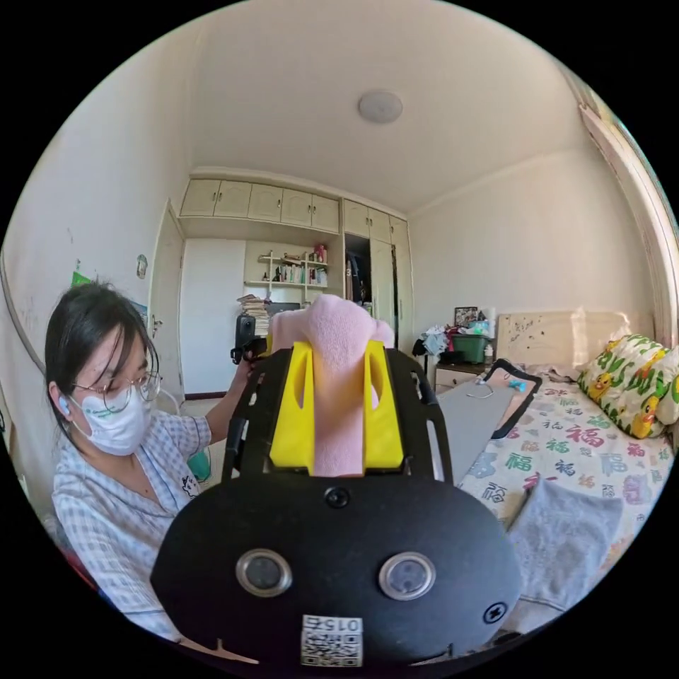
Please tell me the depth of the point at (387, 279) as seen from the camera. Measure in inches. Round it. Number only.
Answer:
129
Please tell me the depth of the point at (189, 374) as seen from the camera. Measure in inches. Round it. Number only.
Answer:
104
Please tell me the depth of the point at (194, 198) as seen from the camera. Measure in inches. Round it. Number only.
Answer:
75
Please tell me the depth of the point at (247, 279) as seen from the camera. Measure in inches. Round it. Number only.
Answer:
117
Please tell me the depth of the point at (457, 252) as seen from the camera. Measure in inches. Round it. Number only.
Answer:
105
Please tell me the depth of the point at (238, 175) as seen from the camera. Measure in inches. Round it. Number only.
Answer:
80
